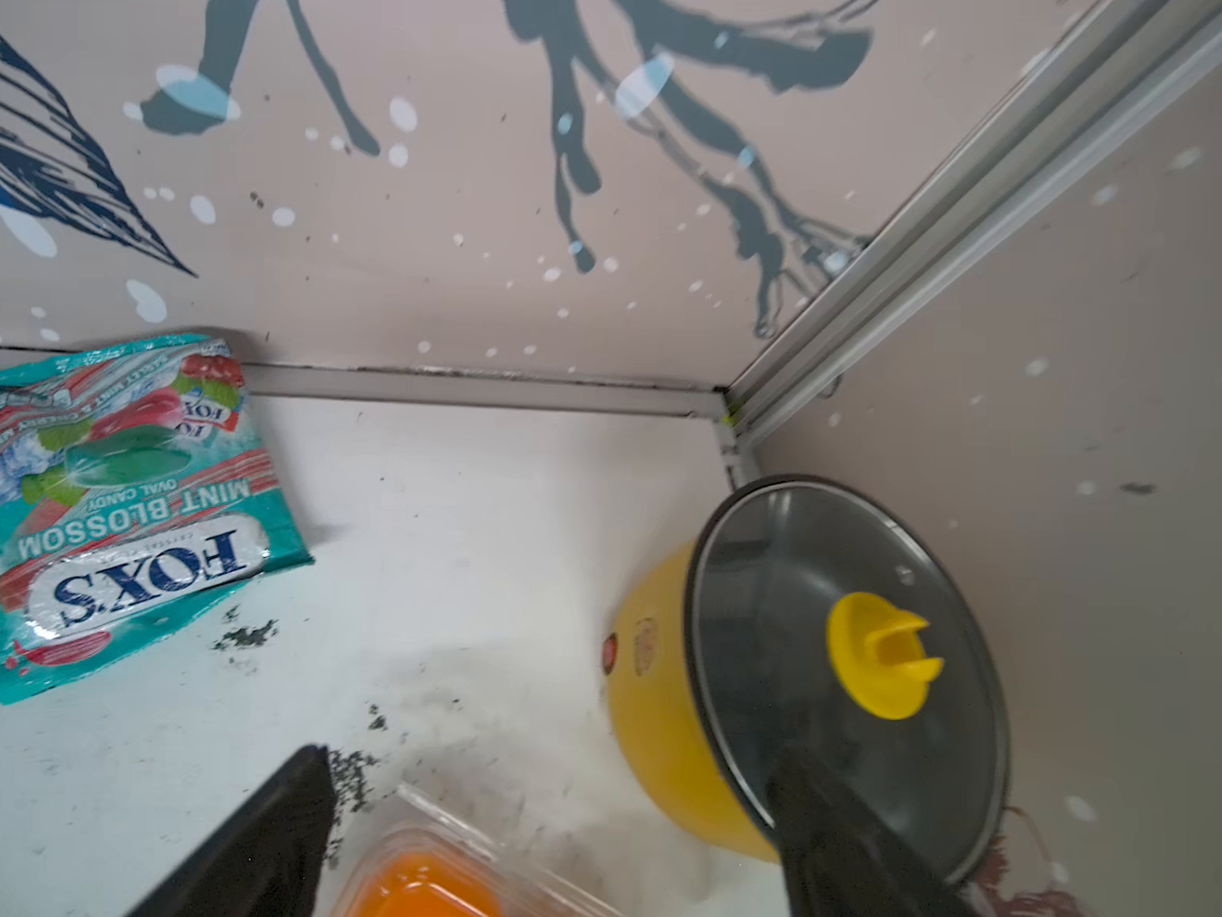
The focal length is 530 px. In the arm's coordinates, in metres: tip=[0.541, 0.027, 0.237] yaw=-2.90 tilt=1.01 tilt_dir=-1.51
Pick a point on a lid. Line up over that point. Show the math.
Lid: at (797, 544)
Going straight down, the gripper lands at: (438, 784)
Offset right in the picture ≈ 0.148 m
Offset up in the picture ≈ 0.095 m
Picture right, in the arm's axes = (cos(yaw), sin(yaw)) = (cos(-2.90), sin(-2.90)) = (-0.971, -0.239)
Picture up, in the arm's axes = (-sin(yaw), cos(yaw)) = (0.239, -0.971)
Move = offset right × picture right + offset up × picture up = 0.148 × (-0.971, -0.239) + 0.095 × (0.239, -0.971) = (-0.121, -0.128) m
New position = tip + move = (0.541, 0.027) + (-0.121, -0.128) = (0.420, -0.101) m
Distance to move = √((-0.121)² + (-0.128)²) = 0.176 m
Lined up before the move (within 0.02 m)? 0.176 ≥ 0.02, so no
